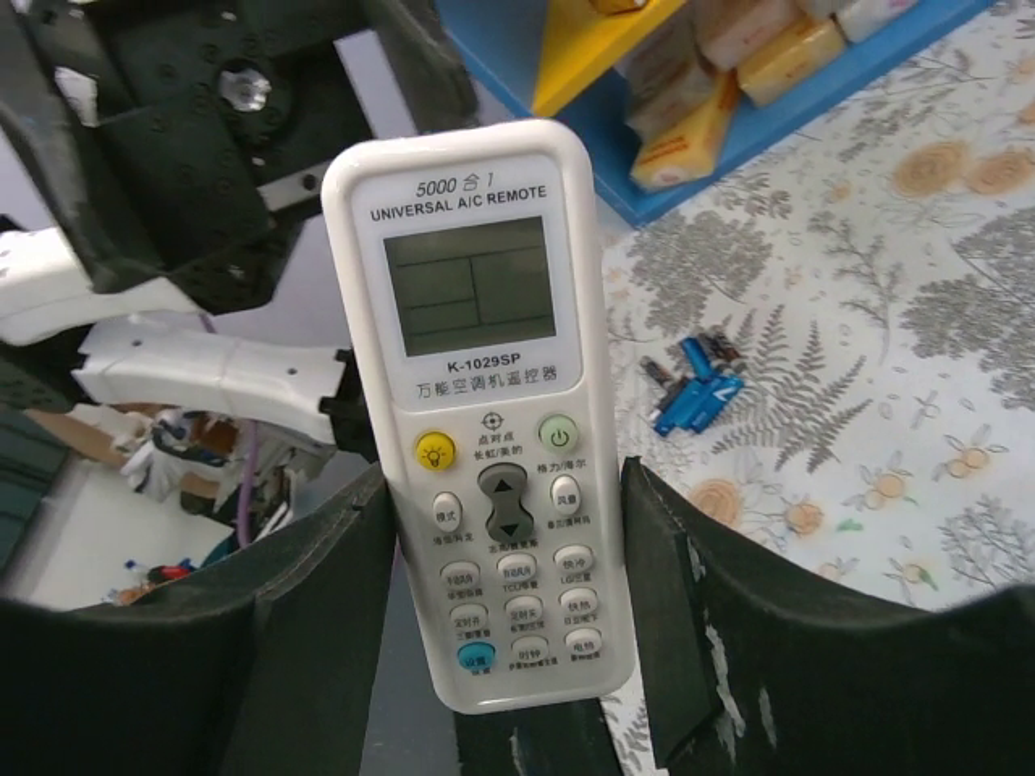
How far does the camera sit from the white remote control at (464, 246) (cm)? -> 11cm
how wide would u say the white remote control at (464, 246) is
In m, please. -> 0.05m
